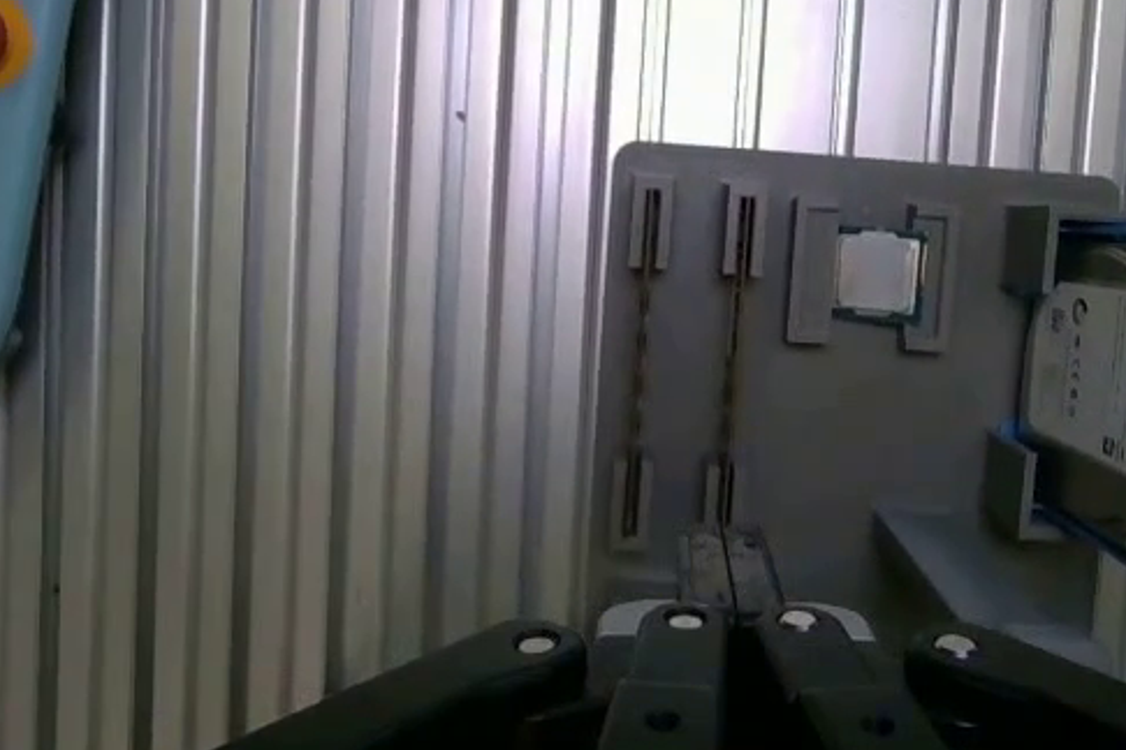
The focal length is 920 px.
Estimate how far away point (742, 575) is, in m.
0.136
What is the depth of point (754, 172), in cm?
36.5
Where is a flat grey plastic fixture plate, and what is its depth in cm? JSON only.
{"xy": [842, 471], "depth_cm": 37.3}
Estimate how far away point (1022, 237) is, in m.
0.352
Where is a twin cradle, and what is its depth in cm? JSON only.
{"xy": [633, 498], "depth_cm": 35.5}
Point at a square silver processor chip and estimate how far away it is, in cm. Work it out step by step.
Pixel: (874, 271)
Opposite edges: (878, 230), (878, 318)
Size in pixels = 318 - 230 = 88 px
True size ≈ 3.5 cm
Distance = focal length * true size / size in pixels = 920 * 3.5 / 88 = 36.6 cm
